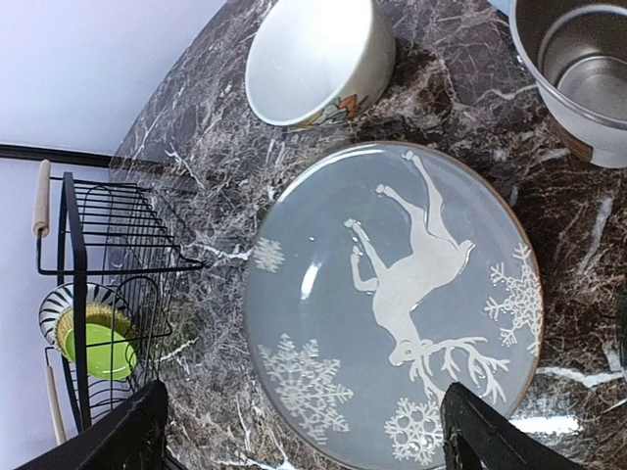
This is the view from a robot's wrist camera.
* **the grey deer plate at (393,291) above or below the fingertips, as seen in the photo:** above
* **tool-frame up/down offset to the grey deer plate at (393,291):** 3.1 centimeters down
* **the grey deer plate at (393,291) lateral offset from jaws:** 5.4 centimeters to the right
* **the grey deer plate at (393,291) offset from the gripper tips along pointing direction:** 10.5 centimeters
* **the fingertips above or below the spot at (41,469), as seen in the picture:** above
